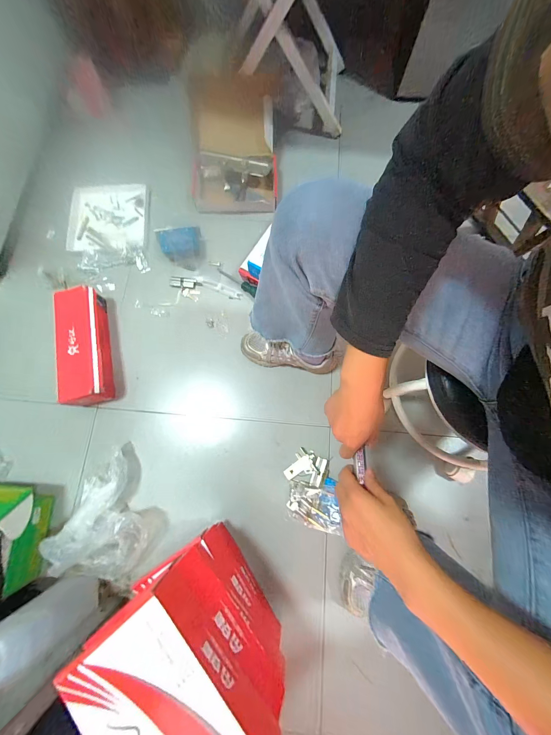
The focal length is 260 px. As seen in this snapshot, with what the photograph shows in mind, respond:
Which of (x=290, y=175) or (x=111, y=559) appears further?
(x=290, y=175)

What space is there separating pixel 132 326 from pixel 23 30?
715 millimetres

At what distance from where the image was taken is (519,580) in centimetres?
27.1

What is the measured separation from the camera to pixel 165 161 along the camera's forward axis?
3.303 feet

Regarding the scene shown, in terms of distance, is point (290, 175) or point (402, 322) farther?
point (290, 175)

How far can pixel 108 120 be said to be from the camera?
824 mm

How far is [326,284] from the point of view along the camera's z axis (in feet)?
1.015

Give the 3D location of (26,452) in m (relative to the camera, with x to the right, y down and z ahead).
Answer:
(-0.616, 0.211, 0.644)

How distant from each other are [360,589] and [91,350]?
31.62 inches

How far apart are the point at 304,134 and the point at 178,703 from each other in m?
1.253

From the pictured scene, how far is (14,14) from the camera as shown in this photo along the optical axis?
1.923 ft

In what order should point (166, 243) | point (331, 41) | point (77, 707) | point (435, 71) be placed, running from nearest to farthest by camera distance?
point (77, 707)
point (166, 243)
point (331, 41)
point (435, 71)

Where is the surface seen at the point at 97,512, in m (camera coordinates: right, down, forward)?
(-0.379, 0.310, 0.555)

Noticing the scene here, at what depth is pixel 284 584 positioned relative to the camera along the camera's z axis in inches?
23.19

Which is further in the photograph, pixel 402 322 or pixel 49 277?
pixel 49 277

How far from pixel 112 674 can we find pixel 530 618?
46.3 cm

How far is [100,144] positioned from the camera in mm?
878

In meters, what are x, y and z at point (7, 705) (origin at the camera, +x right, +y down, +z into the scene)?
(-0.364, 0.459, 0.353)

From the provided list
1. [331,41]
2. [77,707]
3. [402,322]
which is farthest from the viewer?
[331,41]

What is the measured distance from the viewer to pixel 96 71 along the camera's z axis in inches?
27.97

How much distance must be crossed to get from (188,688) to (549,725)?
1.149 ft

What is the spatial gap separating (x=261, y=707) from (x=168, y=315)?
0.750 metres

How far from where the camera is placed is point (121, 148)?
908mm
